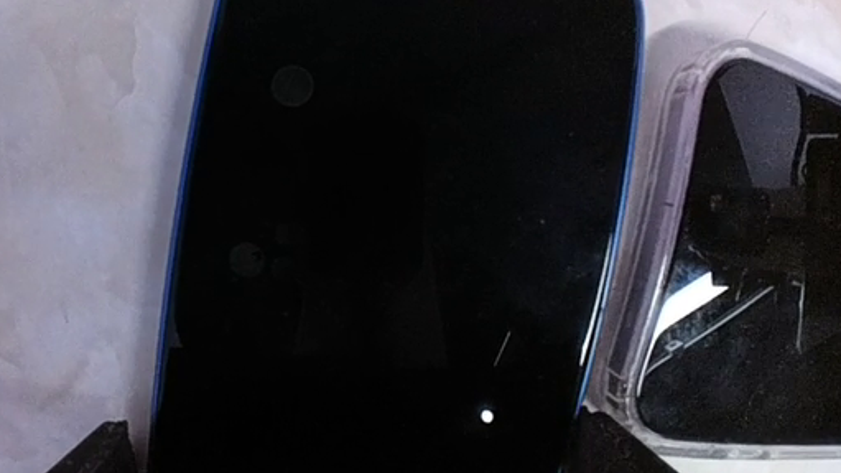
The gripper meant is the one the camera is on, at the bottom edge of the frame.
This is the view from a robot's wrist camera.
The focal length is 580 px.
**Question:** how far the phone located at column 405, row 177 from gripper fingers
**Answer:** around 2.0 inches

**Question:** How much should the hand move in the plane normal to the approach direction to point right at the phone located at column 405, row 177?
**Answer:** right by 0.3 inches / up by 1.8 inches

